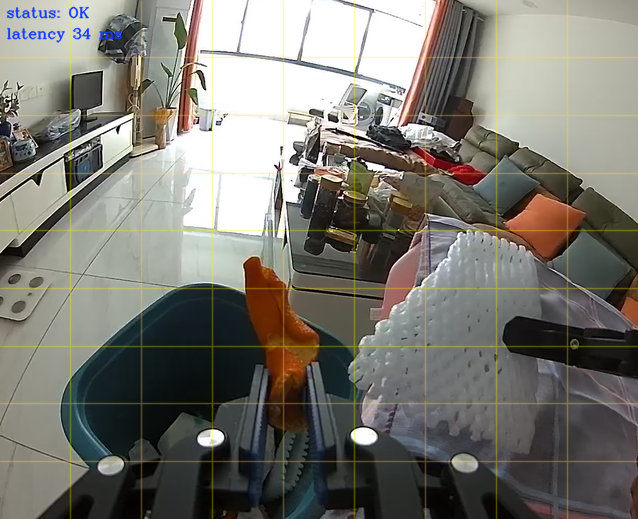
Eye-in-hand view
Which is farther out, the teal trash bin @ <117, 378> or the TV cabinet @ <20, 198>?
The TV cabinet
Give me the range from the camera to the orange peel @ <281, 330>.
13.6 centimeters
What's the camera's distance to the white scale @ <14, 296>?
91.2 centimeters
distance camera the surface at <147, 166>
229.5 centimeters
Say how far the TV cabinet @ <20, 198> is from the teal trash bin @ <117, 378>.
148.7 centimeters
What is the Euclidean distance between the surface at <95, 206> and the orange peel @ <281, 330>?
202.0 centimeters
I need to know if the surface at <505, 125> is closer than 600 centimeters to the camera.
Yes
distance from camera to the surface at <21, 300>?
91.1 centimeters
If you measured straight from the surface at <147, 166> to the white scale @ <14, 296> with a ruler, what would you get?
164.4 centimeters
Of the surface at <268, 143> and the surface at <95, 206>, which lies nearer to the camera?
The surface at <95, 206>
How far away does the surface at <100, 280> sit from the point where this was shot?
115.5 centimeters
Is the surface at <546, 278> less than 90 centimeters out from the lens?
Yes
